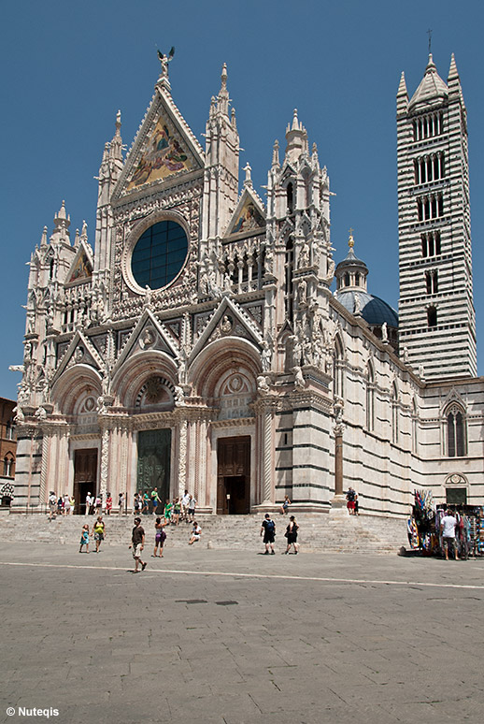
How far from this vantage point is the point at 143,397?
33531mm

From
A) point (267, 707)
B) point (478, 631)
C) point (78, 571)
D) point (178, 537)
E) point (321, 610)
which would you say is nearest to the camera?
point (267, 707)

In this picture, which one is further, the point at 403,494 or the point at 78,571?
the point at 403,494

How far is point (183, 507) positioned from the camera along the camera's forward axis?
28.6 m

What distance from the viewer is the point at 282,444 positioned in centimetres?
2798

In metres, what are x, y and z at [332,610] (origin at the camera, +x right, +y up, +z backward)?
(1.26, -3.46, -9.80)

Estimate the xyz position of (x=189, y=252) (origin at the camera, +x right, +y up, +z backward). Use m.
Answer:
(-2.50, 5.20, -33.31)

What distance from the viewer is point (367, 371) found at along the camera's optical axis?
121 feet

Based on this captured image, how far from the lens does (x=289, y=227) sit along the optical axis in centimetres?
2991

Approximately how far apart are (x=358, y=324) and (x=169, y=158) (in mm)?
12703

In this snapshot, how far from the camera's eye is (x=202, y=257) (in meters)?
32.2

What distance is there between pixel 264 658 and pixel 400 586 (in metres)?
6.97

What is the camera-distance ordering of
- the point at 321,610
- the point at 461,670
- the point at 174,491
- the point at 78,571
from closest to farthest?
the point at 461,670 → the point at 321,610 → the point at 78,571 → the point at 174,491

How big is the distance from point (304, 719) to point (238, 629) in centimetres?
340

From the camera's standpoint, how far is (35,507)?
115 feet

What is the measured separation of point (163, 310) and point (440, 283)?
21.8 meters

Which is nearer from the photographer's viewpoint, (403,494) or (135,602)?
(135,602)

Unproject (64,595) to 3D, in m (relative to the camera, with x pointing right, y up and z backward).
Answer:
(-2.93, -3.84, -11.60)

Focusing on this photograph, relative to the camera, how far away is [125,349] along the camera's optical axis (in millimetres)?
33469

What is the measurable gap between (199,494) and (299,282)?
32.4 ft

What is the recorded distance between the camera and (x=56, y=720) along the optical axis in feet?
16.2

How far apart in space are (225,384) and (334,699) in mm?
25655

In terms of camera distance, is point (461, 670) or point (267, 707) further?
point (461, 670)
